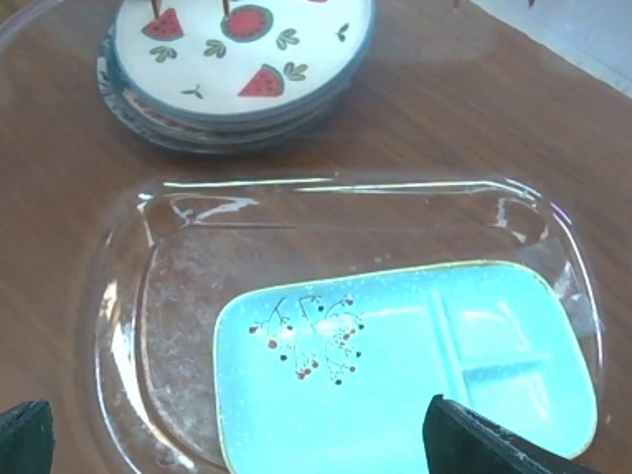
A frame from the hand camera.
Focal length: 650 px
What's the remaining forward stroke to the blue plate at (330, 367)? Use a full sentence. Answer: To be level with the blue plate at (330, 367), the gripper must still advance 0.167 m.
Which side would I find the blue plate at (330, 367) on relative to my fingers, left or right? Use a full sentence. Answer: To line up with the blue plate at (330, 367), the gripper must shift right.
